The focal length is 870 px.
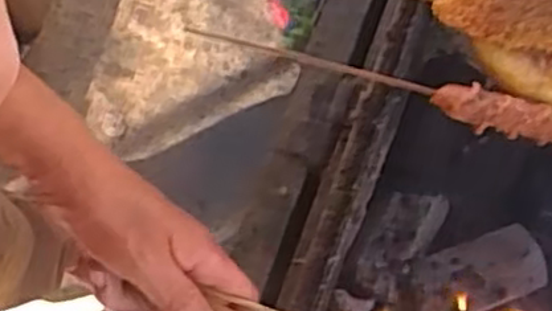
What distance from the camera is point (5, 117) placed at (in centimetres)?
41.2

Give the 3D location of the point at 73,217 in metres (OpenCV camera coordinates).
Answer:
(-0.101, 0.031, 0.431)

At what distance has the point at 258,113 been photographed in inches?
51.61

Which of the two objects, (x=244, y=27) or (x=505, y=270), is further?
(x=244, y=27)

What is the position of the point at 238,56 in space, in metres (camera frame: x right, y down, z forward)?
(-0.057, -0.153, 1.347)

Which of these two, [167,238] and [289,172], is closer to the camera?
[167,238]

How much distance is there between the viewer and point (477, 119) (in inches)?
19.42

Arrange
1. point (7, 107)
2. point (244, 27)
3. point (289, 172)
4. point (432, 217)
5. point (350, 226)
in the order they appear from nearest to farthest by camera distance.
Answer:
1. point (7, 107)
2. point (350, 226)
3. point (432, 217)
4. point (289, 172)
5. point (244, 27)

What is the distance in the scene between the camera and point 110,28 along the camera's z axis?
1.358 meters

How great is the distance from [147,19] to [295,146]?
64.8 cm

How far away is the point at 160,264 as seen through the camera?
1.433ft

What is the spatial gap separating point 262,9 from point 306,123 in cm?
56.5

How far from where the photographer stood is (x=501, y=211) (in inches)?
21.87

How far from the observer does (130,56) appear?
1347 millimetres

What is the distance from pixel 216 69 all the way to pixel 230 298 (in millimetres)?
898

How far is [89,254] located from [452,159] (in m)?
0.251

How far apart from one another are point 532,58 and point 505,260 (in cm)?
12.0

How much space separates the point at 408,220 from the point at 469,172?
0.055m

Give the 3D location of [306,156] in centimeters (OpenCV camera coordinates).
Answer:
(2.7, 0.1, 76.5)

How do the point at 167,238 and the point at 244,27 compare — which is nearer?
the point at 167,238

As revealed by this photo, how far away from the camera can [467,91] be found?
1.616 ft

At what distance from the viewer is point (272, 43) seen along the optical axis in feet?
4.455

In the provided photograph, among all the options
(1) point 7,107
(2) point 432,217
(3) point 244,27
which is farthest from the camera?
(3) point 244,27
